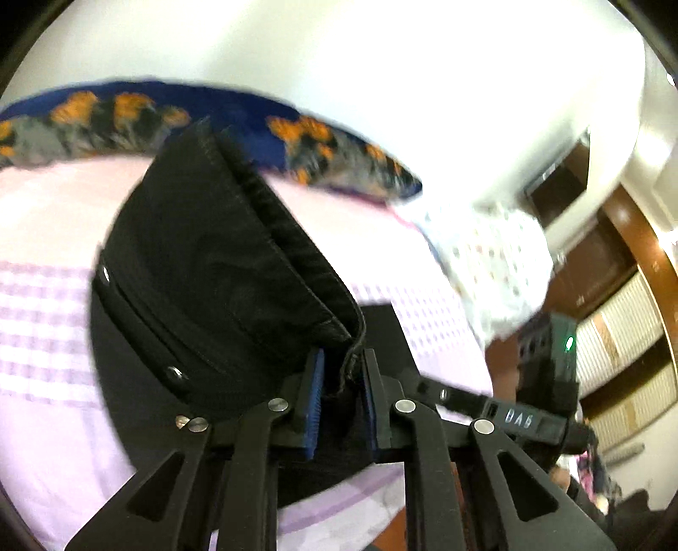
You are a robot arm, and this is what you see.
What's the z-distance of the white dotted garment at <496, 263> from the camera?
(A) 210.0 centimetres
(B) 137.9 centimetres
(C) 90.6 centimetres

C

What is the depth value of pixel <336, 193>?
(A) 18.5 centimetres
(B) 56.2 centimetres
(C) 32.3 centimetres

B

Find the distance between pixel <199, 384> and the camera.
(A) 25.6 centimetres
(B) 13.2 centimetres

B

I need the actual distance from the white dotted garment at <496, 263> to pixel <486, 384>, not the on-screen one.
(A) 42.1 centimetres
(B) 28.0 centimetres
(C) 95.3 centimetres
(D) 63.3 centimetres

D

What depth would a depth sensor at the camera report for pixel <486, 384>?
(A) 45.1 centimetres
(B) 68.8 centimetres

A

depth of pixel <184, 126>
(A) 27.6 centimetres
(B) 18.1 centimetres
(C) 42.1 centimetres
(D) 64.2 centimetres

A

